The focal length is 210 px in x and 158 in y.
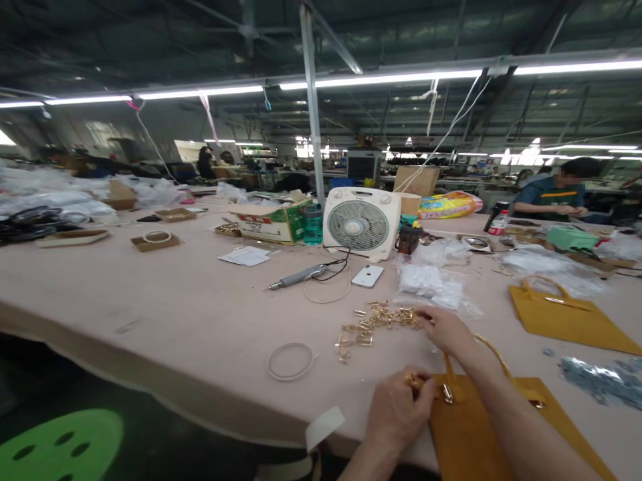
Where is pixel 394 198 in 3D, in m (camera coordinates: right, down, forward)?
(0.261, -0.199, 0.702)

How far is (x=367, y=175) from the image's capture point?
4.656 meters

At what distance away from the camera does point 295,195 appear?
939mm

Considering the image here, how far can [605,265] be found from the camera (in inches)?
26.28

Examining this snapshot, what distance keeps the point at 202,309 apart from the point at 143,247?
2.144ft

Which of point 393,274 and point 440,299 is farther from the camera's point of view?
point 393,274

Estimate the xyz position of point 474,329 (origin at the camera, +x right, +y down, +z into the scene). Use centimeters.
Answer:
(36.5, 28.4, 44.0)

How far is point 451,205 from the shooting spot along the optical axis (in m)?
1.445

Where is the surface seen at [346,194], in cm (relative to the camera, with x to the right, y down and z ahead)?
(10.4, -23.3, 79.4)

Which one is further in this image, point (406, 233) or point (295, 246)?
point (295, 246)

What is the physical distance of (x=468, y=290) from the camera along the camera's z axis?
57.6 centimetres

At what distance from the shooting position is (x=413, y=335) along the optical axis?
0.459 m

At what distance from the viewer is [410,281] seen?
59.8cm

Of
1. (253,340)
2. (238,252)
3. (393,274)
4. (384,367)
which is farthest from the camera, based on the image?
(238,252)

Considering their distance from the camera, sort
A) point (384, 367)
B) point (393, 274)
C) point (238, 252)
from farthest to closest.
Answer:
1. point (238, 252)
2. point (393, 274)
3. point (384, 367)

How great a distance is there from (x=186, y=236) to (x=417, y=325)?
1192mm

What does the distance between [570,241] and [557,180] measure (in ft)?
4.959

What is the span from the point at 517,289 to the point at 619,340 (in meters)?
0.240

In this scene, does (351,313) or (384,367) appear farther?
(351,313)

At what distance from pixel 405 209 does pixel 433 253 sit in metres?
0.530

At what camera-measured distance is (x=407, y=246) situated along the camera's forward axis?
76.8cm

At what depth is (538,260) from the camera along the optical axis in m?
0.700

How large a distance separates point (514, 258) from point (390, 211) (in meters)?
0.596
